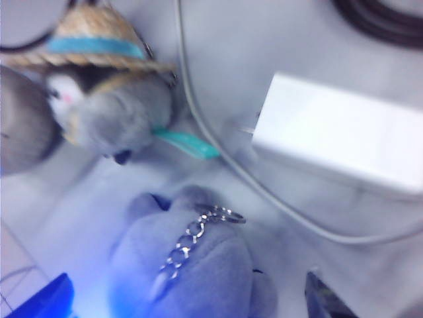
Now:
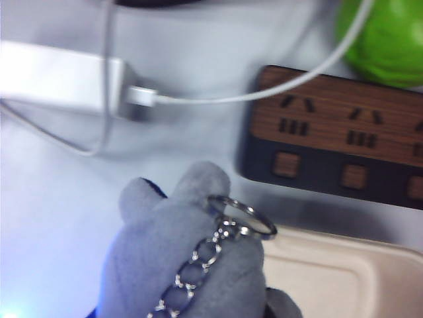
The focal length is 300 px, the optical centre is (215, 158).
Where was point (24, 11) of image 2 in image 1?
[263, 41]
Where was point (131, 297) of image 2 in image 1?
moved
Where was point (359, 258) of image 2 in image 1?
out of view
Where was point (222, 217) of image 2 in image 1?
on the gripper
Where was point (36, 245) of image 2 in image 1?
out of view
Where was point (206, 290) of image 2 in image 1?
moved
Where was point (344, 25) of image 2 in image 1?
out of view
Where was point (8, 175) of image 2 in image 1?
hidden
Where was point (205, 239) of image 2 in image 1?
moved
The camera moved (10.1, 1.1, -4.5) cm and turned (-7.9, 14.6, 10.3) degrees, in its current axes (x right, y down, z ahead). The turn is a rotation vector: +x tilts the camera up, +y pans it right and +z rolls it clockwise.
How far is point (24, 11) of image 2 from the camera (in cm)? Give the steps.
In image 1: (263, 41)
Lens distortion: small
Corrected for the turn = (263, 41) rotated by (7.9, -14.6, -10.3) degrees = (160, -10)
Disparity in x = 160 - 24 = 136 px
Pixels from centre = 160 - 215 = -55 px
Depth = (focal length * move right - pixels from centre * move ahead) / disparity = (300 * 10.1 - (-55) * (-4.5)) / 136 = (3030 - 247.5) / 136 = 2782.5 / 136 = 20.5 cm
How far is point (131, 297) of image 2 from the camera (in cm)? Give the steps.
In image 1: it moved, so can't triangulate
Depth ~ 7.8 cm
